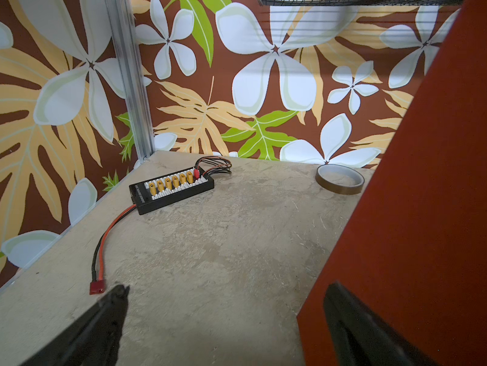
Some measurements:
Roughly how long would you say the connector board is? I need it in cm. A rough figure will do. ~14 cm
